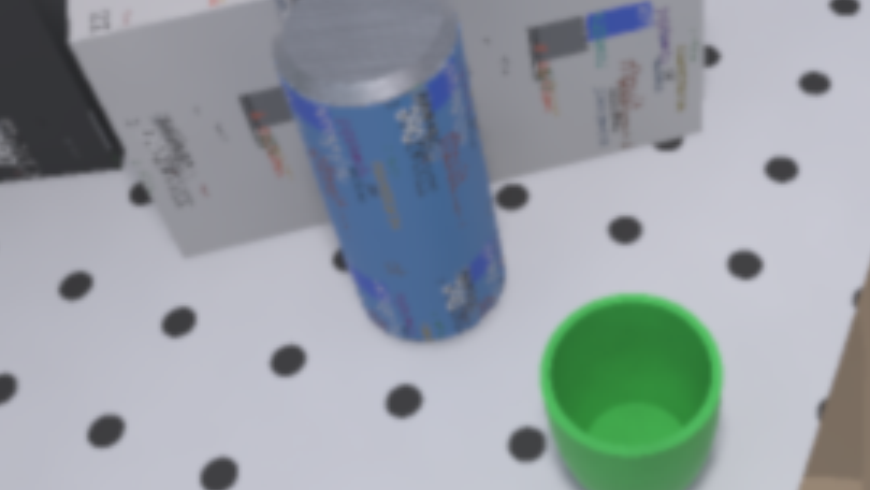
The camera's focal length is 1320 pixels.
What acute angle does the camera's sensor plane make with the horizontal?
36 degrees
